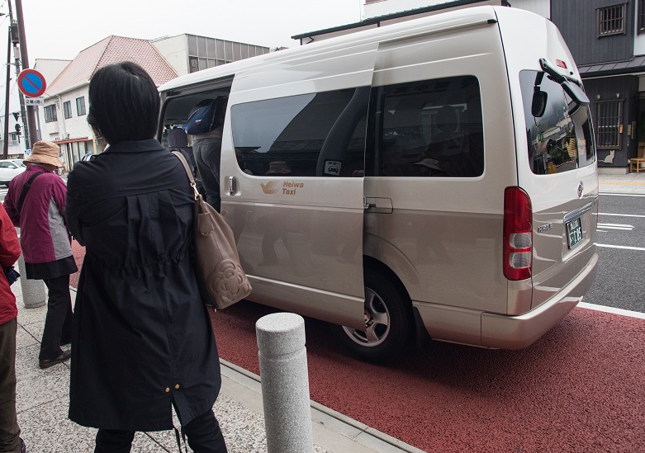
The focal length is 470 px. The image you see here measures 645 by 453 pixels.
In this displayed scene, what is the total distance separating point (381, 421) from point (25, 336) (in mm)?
3362

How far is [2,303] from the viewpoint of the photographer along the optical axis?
2.27 metres

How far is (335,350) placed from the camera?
3.94m

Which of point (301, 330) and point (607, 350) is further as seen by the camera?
point (607, 350)

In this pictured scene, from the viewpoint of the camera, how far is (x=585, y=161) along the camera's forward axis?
3556 millimetres

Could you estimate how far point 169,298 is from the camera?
5.82 feet

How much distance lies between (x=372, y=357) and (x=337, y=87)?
6.53 feet

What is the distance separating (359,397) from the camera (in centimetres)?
324

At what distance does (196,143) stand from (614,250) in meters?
5.61

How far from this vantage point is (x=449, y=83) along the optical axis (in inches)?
115

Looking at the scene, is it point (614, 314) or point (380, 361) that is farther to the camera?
point (614, 314)

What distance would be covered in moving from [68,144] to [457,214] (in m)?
36.4

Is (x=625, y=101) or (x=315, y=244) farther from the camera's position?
(x=625, y=101)

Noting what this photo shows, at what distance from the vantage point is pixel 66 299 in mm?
3622

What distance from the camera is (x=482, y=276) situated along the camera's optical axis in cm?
289

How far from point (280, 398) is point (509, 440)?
1.37 metres

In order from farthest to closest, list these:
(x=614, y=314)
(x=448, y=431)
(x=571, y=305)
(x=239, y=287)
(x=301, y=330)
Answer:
(x=614, y=314)
(x=571, y=305)
(x=448, y=431)
(x=301, y=330)
(x=239, y=287)

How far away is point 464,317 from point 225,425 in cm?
158

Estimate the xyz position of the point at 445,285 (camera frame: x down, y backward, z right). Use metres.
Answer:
(0.36, -3.04, 0.76)

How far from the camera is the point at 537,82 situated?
2951 millimetres

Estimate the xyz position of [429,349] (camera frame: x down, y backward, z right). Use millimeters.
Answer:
(968, -3887, 833)

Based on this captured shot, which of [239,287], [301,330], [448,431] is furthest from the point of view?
[448,431]

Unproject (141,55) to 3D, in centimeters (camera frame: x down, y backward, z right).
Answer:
(-1122, -2982, -1187)
